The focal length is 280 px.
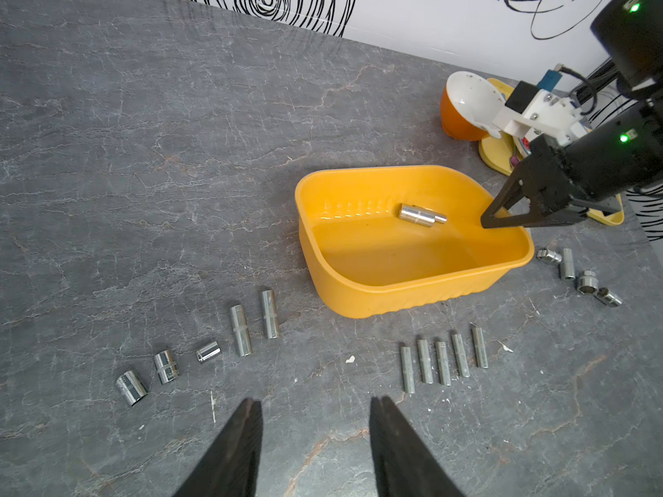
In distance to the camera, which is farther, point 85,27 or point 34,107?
point 85,27

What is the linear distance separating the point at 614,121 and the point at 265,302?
13.61 inches

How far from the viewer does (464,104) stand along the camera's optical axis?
0.515 m

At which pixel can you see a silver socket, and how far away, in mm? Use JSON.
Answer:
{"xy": [419, 213], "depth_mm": 389}

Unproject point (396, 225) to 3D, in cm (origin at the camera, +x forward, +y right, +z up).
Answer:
(39.2, 8.9, 3.0)

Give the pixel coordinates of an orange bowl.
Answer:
(462, 107)

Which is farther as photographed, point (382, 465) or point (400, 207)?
point (400, 207)

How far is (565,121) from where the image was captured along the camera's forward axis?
31.3 centimetres

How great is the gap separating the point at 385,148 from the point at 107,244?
1.272 feet

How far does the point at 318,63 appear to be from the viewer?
1.538 feet

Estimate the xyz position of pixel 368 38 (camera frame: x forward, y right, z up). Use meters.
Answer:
(0.547, 0.070, 0.381)

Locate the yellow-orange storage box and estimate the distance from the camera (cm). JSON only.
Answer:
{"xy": [393, 297], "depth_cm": 27.0}

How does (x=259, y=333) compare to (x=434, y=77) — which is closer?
(x=259, y=333)

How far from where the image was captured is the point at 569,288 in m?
0.461

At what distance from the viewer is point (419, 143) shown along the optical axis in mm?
475

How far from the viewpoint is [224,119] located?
374mm

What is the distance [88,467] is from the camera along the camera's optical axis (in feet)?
0.704

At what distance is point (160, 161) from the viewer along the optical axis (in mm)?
324

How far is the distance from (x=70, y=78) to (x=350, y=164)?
370mm

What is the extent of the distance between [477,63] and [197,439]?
2.585ft
